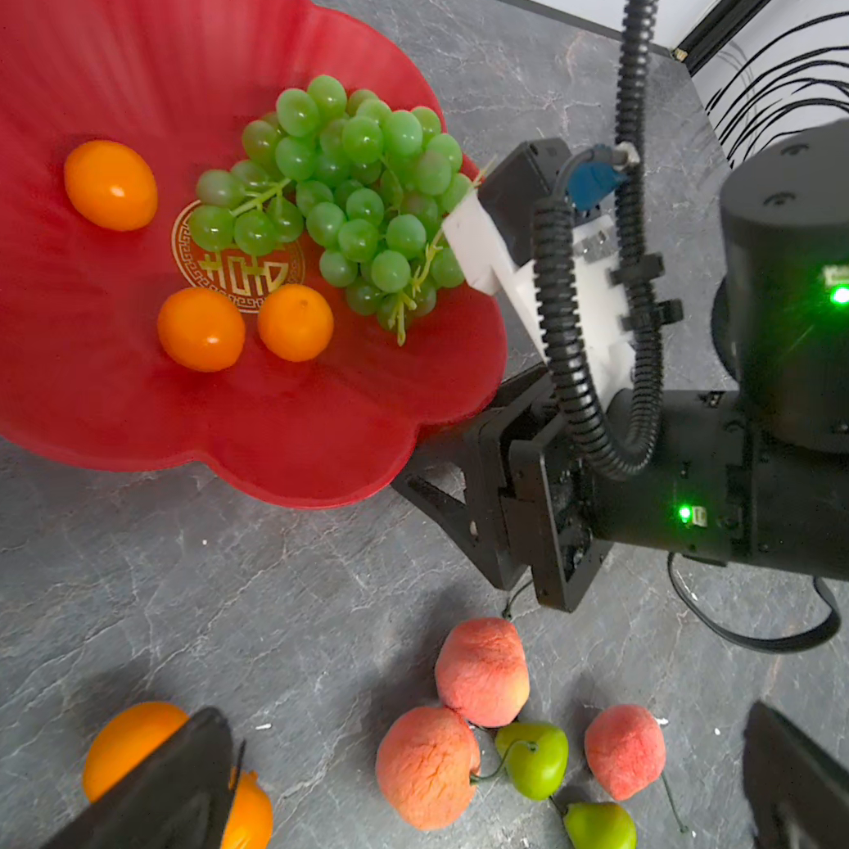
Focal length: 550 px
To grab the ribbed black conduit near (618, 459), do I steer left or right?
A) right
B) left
A)

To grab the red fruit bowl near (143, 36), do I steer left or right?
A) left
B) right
A)

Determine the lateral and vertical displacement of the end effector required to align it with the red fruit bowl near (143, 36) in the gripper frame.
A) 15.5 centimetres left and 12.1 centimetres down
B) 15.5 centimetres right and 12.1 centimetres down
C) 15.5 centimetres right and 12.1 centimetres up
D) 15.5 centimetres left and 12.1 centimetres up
D)

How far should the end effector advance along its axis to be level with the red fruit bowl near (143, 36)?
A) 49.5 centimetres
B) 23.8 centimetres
B)

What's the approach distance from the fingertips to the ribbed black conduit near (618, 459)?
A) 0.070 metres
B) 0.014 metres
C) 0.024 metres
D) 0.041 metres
A)

